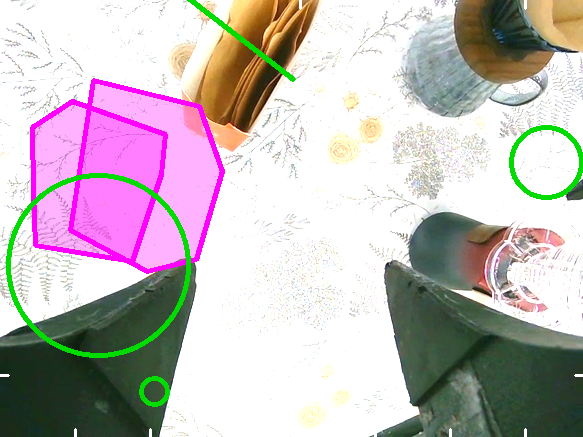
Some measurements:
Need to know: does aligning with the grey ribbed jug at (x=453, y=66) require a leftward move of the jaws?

nope

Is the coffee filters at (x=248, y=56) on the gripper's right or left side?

left

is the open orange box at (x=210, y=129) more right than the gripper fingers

nope

